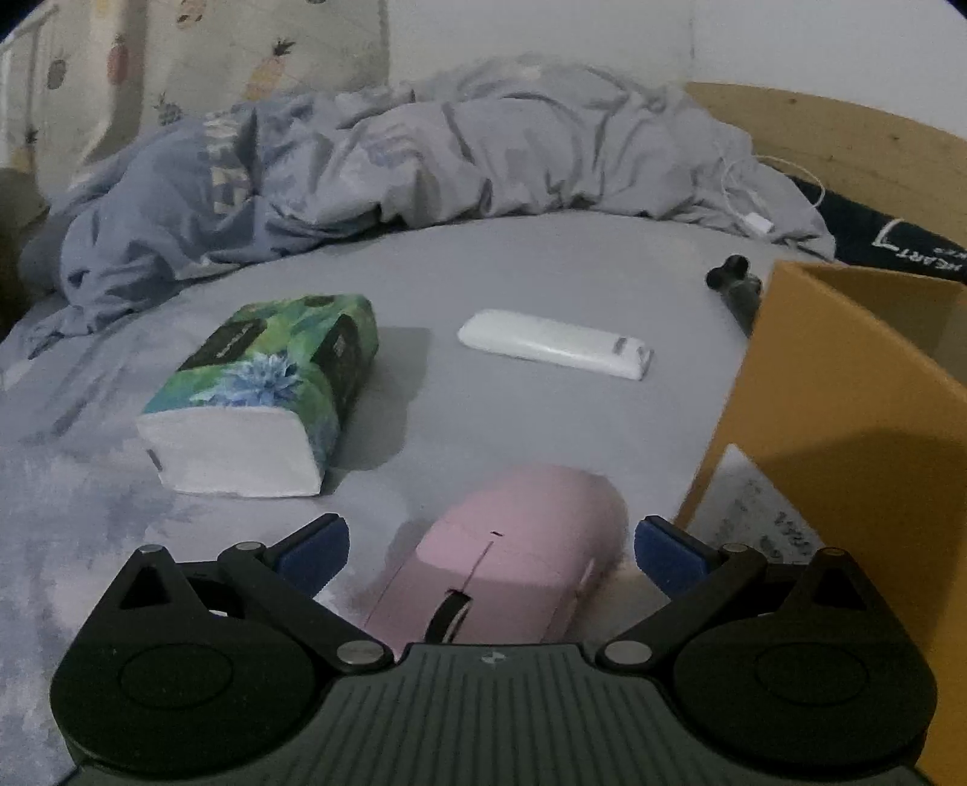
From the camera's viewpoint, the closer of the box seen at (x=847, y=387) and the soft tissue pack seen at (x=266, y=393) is the box.
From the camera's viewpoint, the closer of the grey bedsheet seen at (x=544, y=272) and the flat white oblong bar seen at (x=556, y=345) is the flat white oblong bar.
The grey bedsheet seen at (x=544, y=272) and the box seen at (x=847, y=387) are 37.3 cm apart.
